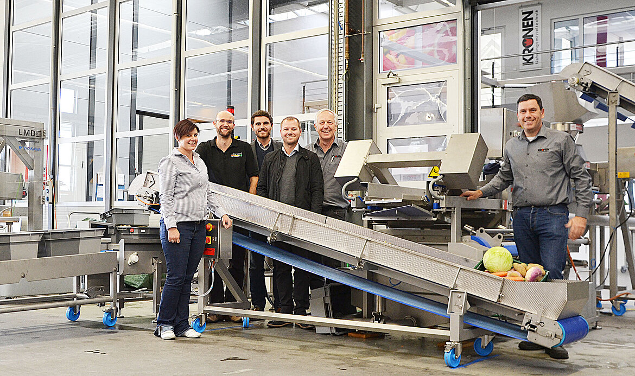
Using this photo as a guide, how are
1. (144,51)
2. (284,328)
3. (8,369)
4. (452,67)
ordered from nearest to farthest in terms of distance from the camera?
(8,369), (284,328), (452,67), (144,51)

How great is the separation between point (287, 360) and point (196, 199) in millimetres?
1219

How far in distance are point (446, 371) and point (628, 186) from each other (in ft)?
11.4

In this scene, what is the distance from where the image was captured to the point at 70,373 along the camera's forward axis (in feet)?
9.78

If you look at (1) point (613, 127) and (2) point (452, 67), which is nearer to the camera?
(1) point (613, 127)

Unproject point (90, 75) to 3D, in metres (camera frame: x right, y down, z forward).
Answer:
(-3.34, -1.66, 9.23)

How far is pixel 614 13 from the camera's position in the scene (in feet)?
40.5

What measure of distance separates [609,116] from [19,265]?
439 centimetres

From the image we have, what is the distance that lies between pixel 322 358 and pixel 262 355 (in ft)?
1.13

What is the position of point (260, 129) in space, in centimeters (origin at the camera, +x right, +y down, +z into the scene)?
(-43, -45, 480)

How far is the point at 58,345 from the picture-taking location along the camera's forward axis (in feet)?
12.4

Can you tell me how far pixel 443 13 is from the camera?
20.6ft

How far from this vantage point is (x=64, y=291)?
6.30 m

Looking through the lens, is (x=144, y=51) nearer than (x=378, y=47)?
No

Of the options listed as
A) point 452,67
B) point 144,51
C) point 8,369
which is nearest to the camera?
point 8,369

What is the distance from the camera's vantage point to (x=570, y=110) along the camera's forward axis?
5.22 m

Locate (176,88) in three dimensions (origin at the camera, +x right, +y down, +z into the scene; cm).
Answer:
(-182, -128, 805)

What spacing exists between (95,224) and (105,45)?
451 centimetres

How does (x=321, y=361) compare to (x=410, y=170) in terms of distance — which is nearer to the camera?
(x=321, y=361)

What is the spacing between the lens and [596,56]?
12.4m

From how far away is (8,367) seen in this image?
311 cm

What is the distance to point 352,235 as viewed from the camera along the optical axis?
3545mm

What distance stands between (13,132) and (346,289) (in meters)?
3.58
